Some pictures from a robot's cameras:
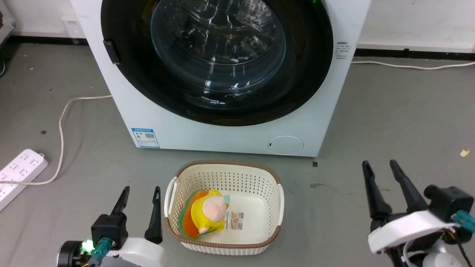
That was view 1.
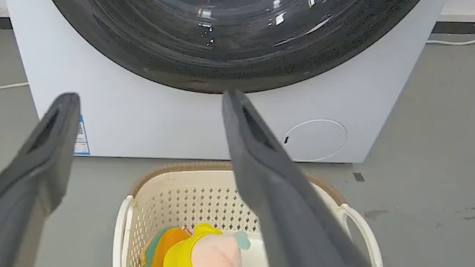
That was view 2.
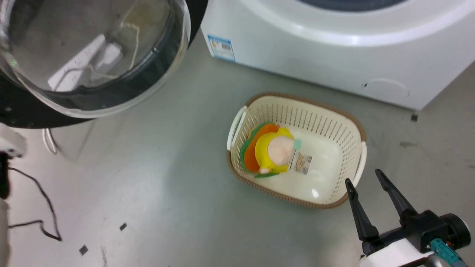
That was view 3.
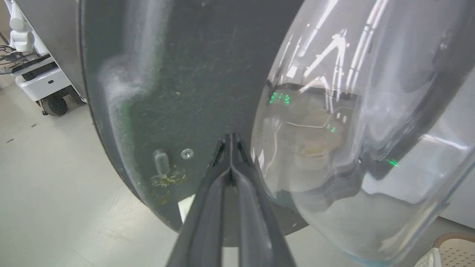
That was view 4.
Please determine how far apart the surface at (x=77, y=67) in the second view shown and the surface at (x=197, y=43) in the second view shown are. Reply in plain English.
That's roughly 19.8 cm.
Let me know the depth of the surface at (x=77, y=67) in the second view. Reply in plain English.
Approximately 51.2 cm.
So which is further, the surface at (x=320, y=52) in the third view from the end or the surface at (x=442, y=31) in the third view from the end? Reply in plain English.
The surface at (x=442, y=31) in the third view from the end is more distant.
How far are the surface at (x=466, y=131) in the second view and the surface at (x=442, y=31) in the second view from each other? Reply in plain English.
It comes to 43.9 cm.
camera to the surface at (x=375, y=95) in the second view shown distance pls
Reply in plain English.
62.5 cm or so.
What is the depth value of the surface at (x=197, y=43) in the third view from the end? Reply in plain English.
47.4 cm.
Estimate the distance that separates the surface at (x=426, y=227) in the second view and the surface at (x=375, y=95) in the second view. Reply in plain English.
I'd say 25.7 cm.
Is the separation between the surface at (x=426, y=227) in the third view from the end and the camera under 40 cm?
No.
